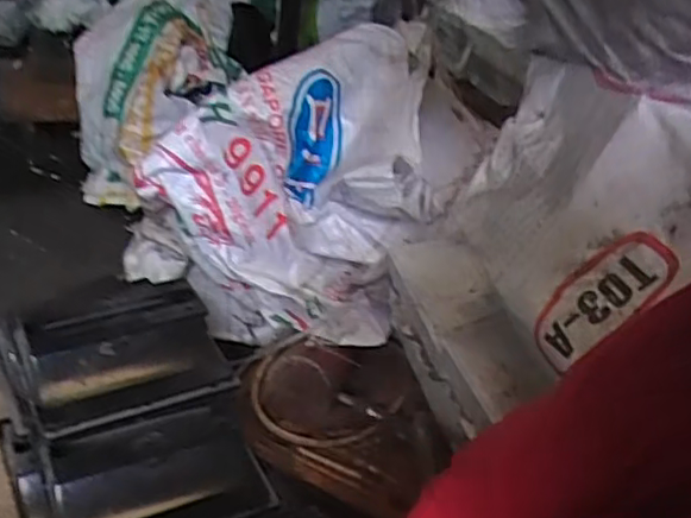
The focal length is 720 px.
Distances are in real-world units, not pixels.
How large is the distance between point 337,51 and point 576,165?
23.23 inches

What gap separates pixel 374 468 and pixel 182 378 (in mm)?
315

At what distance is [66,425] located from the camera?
83.5cm

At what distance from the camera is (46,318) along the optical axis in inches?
36.78

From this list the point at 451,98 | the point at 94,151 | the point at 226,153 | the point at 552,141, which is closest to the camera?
the point at 552,141

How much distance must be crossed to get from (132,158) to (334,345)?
2.620 ft

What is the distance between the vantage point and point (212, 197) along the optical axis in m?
1.046

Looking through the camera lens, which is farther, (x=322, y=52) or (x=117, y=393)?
(x=322, y=52)

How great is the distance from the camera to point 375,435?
1.065m

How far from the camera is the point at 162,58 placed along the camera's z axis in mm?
1743

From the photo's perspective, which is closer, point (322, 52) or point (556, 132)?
point (556, 132)

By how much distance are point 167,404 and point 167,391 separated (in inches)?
0.64

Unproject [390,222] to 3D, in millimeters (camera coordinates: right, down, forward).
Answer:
(68, -55, 1084)

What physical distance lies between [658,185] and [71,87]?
1807 millimetres

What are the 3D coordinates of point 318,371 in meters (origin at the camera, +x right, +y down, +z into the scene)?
(-0.040, 0.165, 1.052)

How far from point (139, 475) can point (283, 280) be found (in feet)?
1.300

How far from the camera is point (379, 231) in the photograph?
3.598 ft

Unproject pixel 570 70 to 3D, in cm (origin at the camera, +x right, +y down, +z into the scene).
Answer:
(22.4, -18.8, 71.4)

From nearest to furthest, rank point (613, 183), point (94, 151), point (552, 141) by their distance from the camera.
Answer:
point (613, 183)
point (552, 141)
point (94, 151)

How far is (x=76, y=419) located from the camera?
83.8cm

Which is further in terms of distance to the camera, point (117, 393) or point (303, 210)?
point (303, 210)

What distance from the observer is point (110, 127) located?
1.715 meters

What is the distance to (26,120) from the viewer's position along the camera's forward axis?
214.1 centimetres
